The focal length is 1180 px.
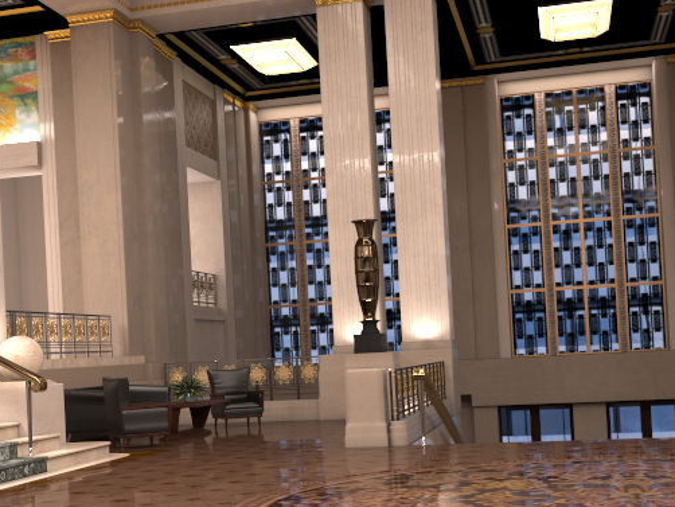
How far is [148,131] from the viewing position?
1877 cm

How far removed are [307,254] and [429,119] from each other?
8237 millimetres

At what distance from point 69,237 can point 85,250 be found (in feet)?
3.16

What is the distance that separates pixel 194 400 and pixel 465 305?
10.2 m

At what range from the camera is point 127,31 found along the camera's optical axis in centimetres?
1863

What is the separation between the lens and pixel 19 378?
12073 millimetres

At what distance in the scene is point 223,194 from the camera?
2339 centimetres

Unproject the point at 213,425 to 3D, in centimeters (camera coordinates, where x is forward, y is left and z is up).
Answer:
(1731, 184, -254)

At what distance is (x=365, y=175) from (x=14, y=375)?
7320 mm

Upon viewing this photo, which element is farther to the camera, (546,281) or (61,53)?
(546,281)

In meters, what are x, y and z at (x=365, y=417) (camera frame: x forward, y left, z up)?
(12.25, -0.28, -1.70)

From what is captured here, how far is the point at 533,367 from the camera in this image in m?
23.4

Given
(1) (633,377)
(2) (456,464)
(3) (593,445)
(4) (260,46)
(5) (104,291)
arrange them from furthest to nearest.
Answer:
(1) (633,377) > (4) (260,46) > (5) (104,291) > (3) (593,445) > (2) (456,464)

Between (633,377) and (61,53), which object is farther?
(633,377)

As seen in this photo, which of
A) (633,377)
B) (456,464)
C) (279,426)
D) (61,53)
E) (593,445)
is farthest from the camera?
(633,377)

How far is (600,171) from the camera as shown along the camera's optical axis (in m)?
24.5

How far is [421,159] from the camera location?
1770 cm

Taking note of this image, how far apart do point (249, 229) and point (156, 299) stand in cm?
664

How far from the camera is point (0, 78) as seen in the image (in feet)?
62.8

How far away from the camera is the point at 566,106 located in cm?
2467

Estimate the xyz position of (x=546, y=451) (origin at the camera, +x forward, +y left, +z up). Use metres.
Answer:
(10.88, -1.89, -1.80)

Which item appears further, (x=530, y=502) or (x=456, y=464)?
(x=456, y=464)

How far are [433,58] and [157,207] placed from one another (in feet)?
16.1
